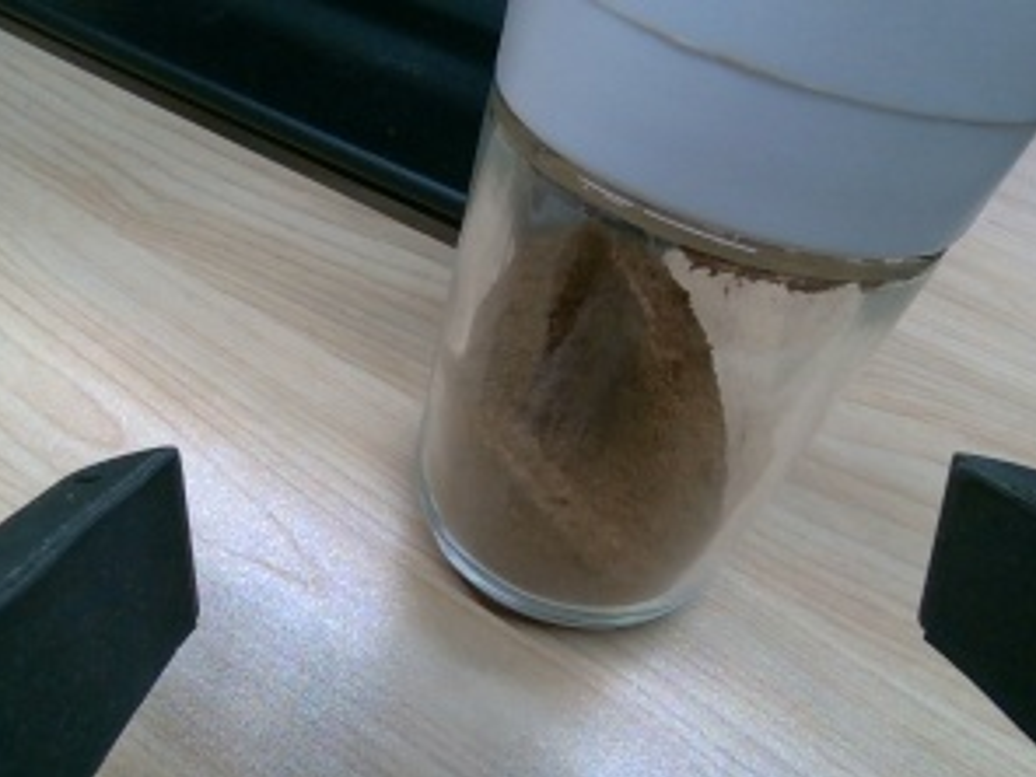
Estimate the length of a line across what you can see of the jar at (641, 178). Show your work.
Actual size ≈ 5.5 cm
Edge pixels: (498, 74), (874, 349)
Size in pixels = √((874 - 498)² + (349 - 74)²) = 466 px
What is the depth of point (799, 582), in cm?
15.4
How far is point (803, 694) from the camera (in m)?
0.136
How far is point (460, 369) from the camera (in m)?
0.111
